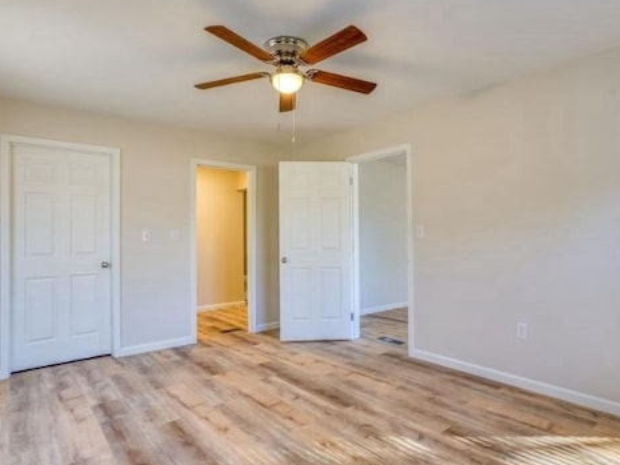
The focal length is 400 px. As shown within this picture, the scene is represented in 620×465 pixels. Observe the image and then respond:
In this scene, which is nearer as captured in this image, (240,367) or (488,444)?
(488,444)

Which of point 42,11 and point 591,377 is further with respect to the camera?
point 591,377

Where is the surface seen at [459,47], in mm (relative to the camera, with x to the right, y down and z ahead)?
(953, -1183, 2475)

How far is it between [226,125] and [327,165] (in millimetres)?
1186

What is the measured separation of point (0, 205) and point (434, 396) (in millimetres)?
3808

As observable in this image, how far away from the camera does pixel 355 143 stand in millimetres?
4418

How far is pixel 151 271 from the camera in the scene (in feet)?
13.7

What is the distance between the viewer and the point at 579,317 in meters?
2.68

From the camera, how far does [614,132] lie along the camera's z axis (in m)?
2.48

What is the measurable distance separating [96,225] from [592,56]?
4305 millimetres

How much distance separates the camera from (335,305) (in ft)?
14.9

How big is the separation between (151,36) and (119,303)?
2.66 metres

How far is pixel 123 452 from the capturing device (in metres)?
2.23

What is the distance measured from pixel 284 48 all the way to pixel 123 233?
2.64 metres

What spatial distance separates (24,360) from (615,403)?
4.57m

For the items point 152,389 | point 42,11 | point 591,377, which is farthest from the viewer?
point 152,389

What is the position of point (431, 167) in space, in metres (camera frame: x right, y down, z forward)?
(1.12, -0.61, 3.62)

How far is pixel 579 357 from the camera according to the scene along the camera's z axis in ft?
8.79

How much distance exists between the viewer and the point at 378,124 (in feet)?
13.6

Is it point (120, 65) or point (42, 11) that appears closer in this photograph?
point (42, 11)

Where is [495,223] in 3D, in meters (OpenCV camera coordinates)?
(1.49, -0.08, 3.15)

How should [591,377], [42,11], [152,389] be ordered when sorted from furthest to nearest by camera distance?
[152,389], [591,377], [42,11]

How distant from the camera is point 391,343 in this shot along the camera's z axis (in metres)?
4.35
